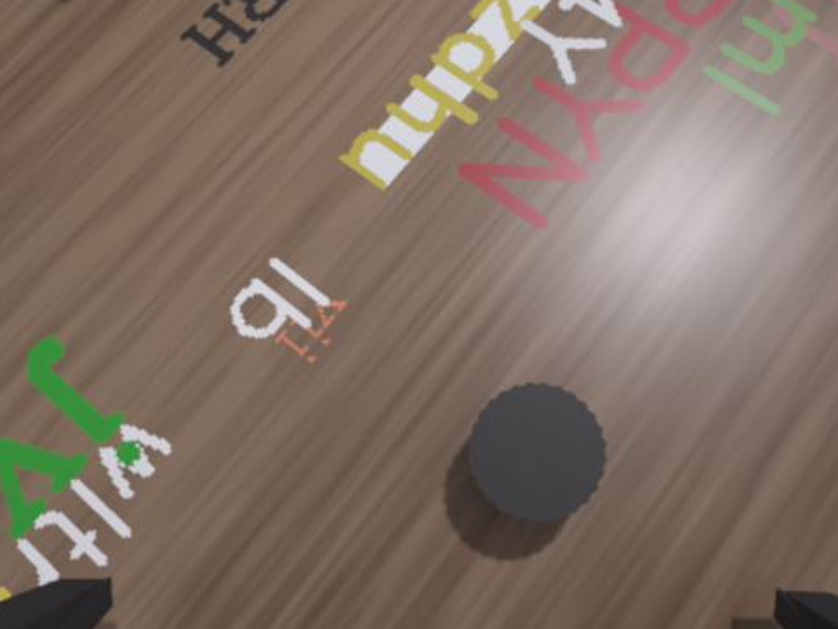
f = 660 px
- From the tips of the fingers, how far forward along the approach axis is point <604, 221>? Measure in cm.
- 3.6 centimetres
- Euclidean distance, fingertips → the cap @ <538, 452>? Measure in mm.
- 25 millimetres
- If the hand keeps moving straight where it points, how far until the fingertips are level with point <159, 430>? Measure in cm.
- 2.4 centimetres
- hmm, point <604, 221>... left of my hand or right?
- Right
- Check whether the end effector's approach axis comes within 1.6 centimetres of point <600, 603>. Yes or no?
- No
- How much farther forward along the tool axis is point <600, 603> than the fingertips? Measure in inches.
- 0.4 inches
